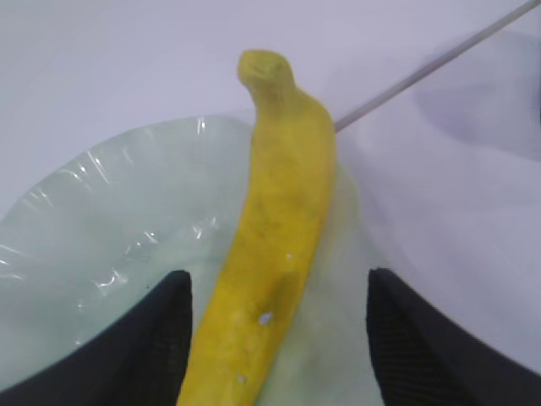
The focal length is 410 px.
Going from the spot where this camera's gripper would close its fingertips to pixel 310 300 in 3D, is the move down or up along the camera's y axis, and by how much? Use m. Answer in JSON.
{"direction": "down", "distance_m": 0.024}

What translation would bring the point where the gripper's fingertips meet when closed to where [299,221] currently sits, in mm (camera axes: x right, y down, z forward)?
(9, -18, 51)

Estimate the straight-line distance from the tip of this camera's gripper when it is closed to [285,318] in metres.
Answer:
0.066

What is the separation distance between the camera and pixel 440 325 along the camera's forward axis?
8.7cm

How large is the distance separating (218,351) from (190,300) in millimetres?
70

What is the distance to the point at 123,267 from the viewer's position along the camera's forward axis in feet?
0.803

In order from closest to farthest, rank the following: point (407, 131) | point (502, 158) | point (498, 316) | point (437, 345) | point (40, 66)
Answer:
point (437, 345) → point (498, 316) → point (502, 158) → point (407, 131) → point (40, 66)

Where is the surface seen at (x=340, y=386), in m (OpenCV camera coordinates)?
(0.032, 0.092, 0.196)

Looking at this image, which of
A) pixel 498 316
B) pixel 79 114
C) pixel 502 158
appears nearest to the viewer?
pixel 498 316

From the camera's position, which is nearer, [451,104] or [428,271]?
[428,271]

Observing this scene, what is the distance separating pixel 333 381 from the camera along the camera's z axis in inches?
7.76

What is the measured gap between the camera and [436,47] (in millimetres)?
270

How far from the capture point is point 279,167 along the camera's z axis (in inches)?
6.24

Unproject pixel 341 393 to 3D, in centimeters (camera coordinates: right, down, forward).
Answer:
(3.2, 9.5, 19.4)

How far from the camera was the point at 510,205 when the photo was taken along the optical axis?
0.705ft

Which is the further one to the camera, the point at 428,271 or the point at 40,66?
the point at 40,66

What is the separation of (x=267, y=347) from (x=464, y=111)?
0.572ft

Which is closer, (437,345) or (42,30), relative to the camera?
(437,345)

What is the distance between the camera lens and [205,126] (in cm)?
21.8

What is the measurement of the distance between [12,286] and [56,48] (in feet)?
0.761

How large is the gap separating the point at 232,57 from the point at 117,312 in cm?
19.1

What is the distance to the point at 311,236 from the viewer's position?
6.93 inches

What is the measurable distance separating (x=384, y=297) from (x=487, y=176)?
0.510ft

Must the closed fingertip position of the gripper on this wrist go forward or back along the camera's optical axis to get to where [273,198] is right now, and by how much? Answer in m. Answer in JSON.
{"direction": "forward", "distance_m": 0.049}

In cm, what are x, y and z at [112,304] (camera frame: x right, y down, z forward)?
(-9.1, 6.6, 23.8)

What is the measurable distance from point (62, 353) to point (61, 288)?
0.034 meters

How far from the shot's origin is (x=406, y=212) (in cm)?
22.6
